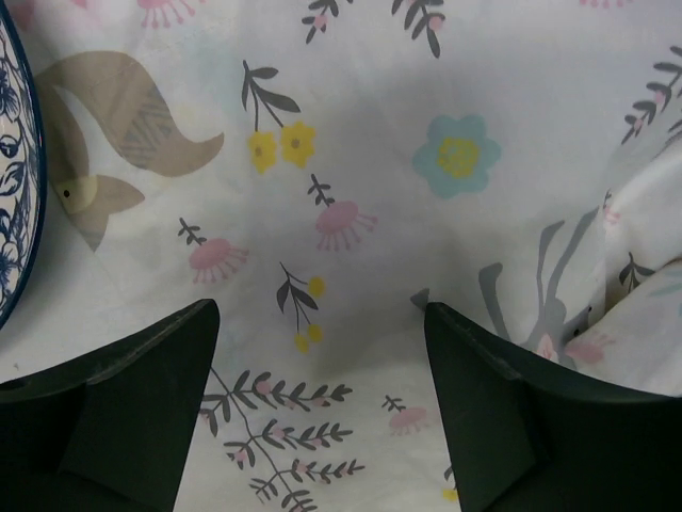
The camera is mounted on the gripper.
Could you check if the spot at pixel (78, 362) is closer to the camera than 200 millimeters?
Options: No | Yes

Yes

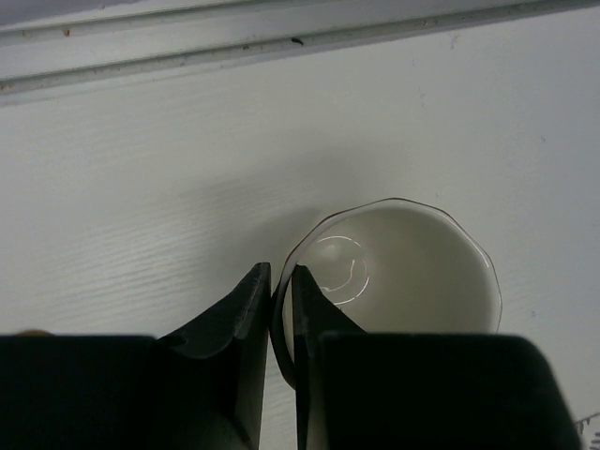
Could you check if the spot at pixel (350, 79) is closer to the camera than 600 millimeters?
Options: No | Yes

Yes

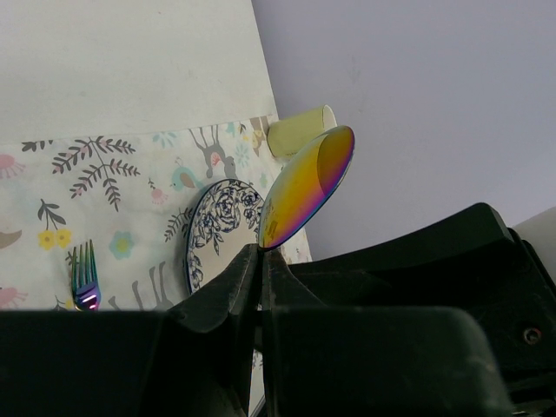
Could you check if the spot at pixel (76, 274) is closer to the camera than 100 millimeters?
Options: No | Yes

No

